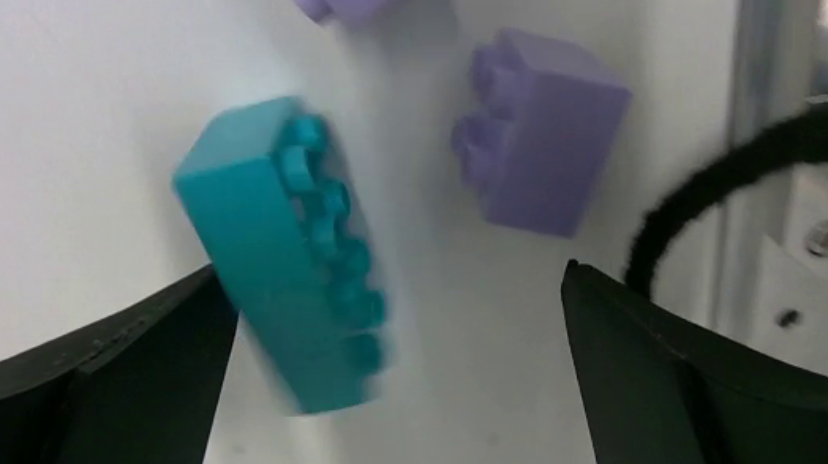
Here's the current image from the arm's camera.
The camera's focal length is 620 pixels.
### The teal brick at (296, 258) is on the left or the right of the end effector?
left

